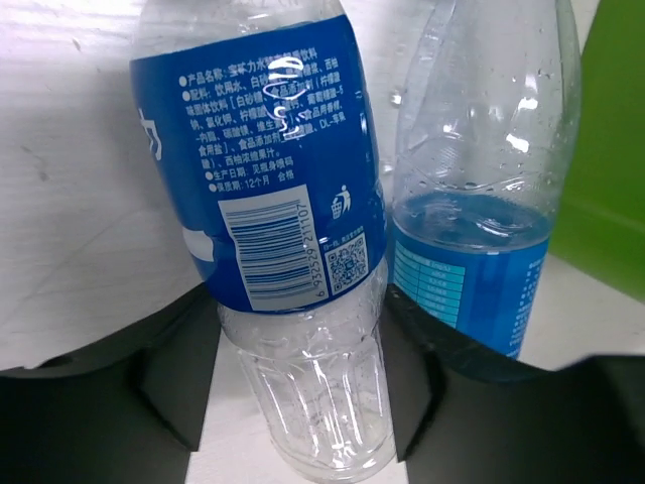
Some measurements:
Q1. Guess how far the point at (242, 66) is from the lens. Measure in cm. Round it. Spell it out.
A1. Eight centimetres.

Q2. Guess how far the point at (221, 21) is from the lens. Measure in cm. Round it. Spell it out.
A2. Eight centimetres.

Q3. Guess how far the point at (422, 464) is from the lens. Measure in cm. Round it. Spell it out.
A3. Nine centimetres.

